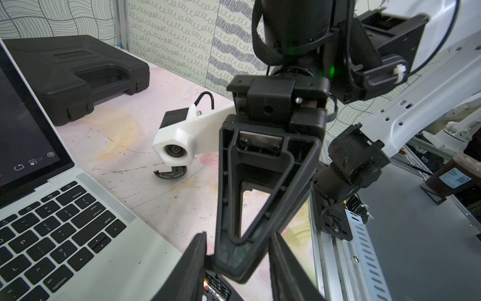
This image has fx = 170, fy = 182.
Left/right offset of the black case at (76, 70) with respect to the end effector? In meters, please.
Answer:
0.302 meters to the left.
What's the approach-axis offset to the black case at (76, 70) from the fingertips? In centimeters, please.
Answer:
27.9 centimeters.
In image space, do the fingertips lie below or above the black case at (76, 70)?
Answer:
Below.
